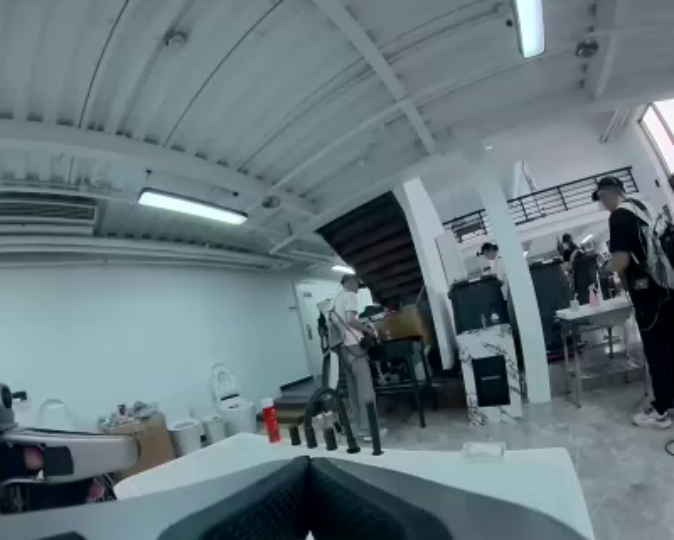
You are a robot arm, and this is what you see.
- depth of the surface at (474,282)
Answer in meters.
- The camera is 3.95 m from the surface at (474,282).
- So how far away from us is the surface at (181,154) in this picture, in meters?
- I'd say 3.08 m.
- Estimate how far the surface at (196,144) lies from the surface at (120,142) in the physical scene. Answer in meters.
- I'd say 0.99 m.
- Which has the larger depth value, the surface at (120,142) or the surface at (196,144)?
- That's the surface at (196,144).
